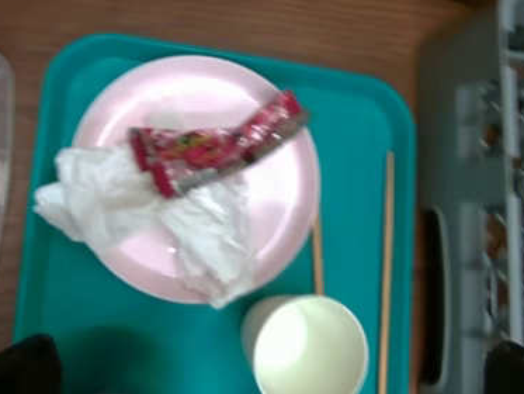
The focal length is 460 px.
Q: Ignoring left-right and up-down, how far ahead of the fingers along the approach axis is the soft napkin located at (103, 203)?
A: 20.2 cm
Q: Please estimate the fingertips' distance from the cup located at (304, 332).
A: 21.4 cm
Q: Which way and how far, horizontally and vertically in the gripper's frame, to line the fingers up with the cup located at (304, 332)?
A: right 1.9 cm; down 14.0 cm
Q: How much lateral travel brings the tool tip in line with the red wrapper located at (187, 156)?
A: left 6.0 cm
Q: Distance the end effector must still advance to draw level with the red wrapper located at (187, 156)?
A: 22.4 cm
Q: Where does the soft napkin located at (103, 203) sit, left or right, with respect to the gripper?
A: left
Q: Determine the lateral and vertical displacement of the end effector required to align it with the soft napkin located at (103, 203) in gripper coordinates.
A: left 11.5 cm; down 6.5 cm
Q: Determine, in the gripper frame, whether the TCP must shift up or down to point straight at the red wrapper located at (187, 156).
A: down
